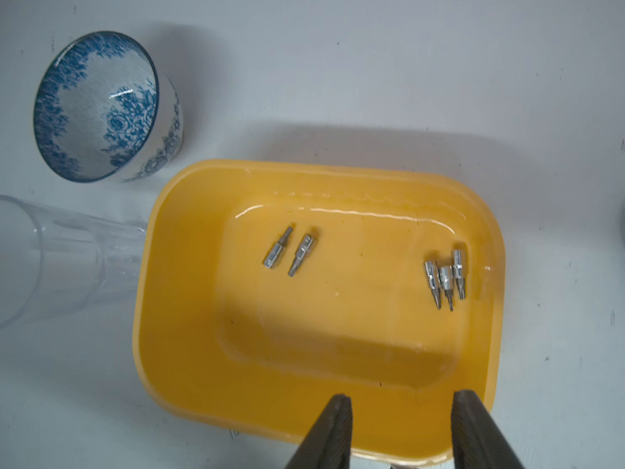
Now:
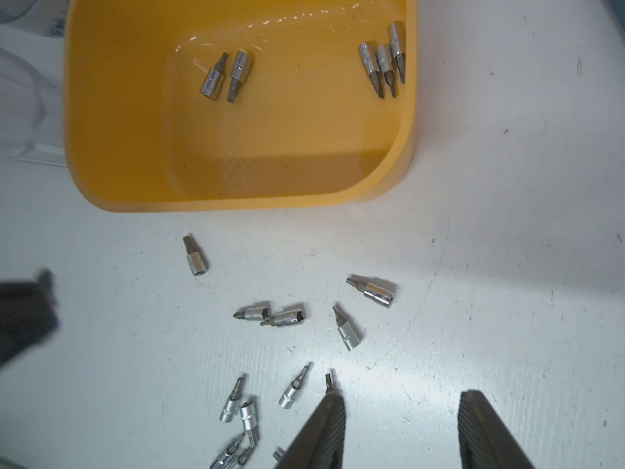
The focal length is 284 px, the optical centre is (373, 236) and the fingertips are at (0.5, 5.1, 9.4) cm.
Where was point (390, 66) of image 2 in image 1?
[451, 285]
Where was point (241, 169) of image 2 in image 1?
[295, 341]
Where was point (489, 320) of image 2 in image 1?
out of view
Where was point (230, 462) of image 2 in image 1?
out of view
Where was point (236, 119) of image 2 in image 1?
[294, 291]
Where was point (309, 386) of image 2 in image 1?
out of view
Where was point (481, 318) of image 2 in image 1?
out of view
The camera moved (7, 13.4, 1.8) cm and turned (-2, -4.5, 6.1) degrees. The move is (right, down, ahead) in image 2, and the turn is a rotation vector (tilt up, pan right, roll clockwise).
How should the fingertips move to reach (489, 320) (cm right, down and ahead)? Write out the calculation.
Match in image 1: out of view, so can't triangulate
Estimated depth ≈ 19.3 cm
Right of the camera ≈ 7.9 cm
Down from the camera ≈ 5.3 cm
Offset = (right, down, depth) - fingertips = (7.9, 5.3, 19.3) - (0.5, 5.1, 9.4) = (7.4, 0.2, 9.9) cm
Between the fingers? no
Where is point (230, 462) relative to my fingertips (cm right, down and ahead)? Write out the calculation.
Match in image 1: out of view, so can't triangulate
Estimated depth ≈ 23.0 cm
Right of the camera ≈ -11.7 cm
Down from the camera ≈ 17.2 cm
Offset = (right, down, depth) - fingertips = (-11.7, 17.2, 23.0) - (0.5, 5.1, 9.4) = (-12.2, 12.1, 13.6) cm
Between the fingers? no
